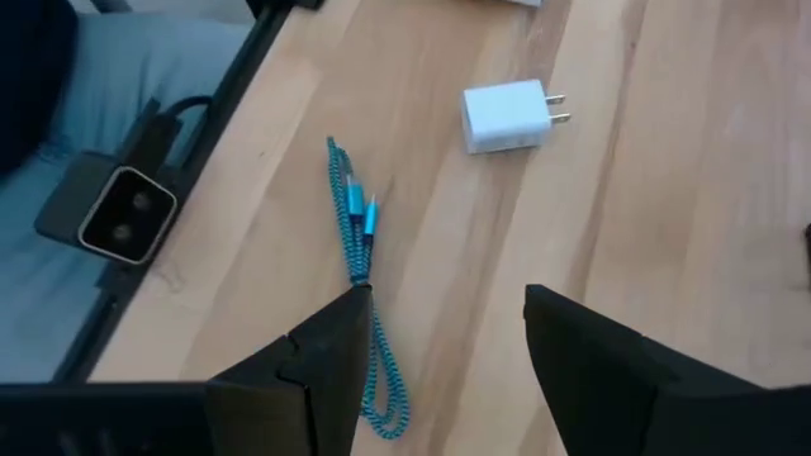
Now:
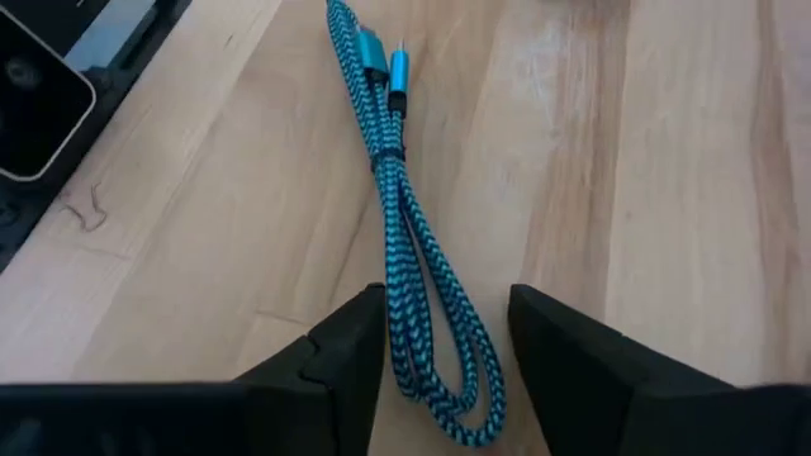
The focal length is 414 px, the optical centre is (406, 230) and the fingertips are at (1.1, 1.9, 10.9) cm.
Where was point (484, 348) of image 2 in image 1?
[400, 392]
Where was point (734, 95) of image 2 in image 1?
[567, 246]
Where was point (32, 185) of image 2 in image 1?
[139, 265]
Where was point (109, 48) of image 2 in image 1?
[176, 151]
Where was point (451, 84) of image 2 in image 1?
[405, 215]
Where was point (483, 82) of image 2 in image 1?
[424, 218]
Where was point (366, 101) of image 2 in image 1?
[349, 235]
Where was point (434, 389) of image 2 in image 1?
[370, 413]
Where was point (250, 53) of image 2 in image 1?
[275, 170]
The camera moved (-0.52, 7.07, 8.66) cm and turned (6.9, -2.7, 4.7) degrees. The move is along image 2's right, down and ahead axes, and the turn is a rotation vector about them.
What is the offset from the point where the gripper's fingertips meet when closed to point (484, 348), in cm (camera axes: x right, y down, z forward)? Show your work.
In image 1: (400, 392)
Lens distortion: small
Without the rotation = (400, 392) rotated by (-6.9, 2.7, -4.7) degrees = (436, 452)
Shift in y = 452 − 348 = 104 px
Pixels from centre = 452 − 230 = 222 px
Depth = (focal length × move down − pixels from centre × move ahead) ÷ shift = (414 × 7.07 − 222 × 8.66) ÷ 104 = (2926.98 − 1922.52) ÷ 104 = 1004.46 ÷ 104 = 9.7 cm
Right of the camera = (x − centre x) × depth ÷ focal length = (484 − 406) × 9.7 ÷ 414 = 1.8 cm
Down from the camera = (y − centre y) × depth ÷ focal length = (348 − 230) × 9.7 ÷ 414 = 2.8 cm
Offset = (right, down, depth) − fingertips = (1.8, 2.8, 9.7) − (1.1, 1.9, 10.9) = (0.7, 0.9, -1.2) cm
If I closed now, would that point be between the fingertips? yes
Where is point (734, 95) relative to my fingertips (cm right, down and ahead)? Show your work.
In image 1: (567, 246)
Lens distortion: small
Without the rotation = (567, 246) rotated by (-6.9, 2.7, -4.7) degrees = (595, 283)
Shift in y = 283 − 95 = 188 px
Pixels from centre = 283 − 230 = 53 px
Depth = (focal length × move down − pixels from centre × move ahead) ÷ shift = (414 × 7.07 − 53 × 8.66) ÷ 188 = (2926.98 − 458.98) ÷ 188 = 2468 ÷ 188 = 13.1 cm
Right of the camera = (x − centre x) × depth ÷ focal length = (734 − 406) × 13.1 ÷ 414 = 10.4 cm
Down from the camera = (y − centre y) × depth ÷ focal length = (95 − 230) × 13.1 ÷ 414 = -4.3 cm
Offset = (right, down, depth) − fingertips = (10.4, -4.3, 13.1) − (1.1, 1.9, 10.9) = (9.3, -6.2, 2.2) cm
If I closed now, would that point be between the fingertips? no
